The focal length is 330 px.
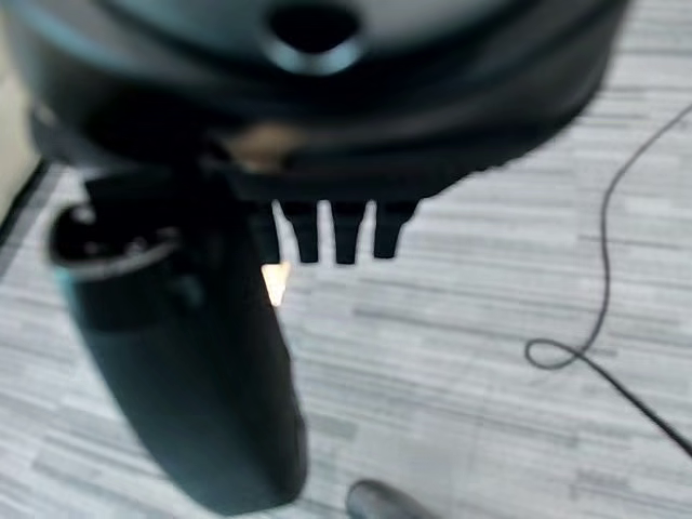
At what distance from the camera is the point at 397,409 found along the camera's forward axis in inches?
21.87

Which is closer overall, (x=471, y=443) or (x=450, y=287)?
(x=471, y=443)

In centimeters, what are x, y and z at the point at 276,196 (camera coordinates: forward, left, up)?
(7.7, 1.6, 1.7)

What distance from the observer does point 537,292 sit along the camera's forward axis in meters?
0.594

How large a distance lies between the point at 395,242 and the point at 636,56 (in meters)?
1.025

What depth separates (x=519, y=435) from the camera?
1.680ft

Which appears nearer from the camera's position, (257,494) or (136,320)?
(136,320)

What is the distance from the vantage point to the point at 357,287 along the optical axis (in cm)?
65.6

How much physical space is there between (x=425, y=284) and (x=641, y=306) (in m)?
0.359

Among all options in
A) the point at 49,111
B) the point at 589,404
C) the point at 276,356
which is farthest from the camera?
the point at 589,404

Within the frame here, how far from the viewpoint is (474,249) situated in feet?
2.119

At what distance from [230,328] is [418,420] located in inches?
21.03

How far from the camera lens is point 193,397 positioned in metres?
0.087

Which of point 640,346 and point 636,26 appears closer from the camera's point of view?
point 640,346

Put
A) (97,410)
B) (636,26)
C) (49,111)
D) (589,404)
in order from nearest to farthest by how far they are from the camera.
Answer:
(49,111), (589,404), (97,410), (636,26)

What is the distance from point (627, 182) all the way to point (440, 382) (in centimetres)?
54.1

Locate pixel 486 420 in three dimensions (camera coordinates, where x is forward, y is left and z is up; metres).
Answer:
(0.528, -0.228, -0.242)

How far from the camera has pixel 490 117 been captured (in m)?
0.058

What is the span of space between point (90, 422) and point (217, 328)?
0.776 m

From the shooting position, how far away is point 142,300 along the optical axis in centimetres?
7.2

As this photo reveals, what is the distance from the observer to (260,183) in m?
0.072

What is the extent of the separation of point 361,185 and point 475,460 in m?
0.572

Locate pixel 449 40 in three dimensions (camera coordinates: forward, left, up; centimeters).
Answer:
(4.9, -1.6, 3.4)
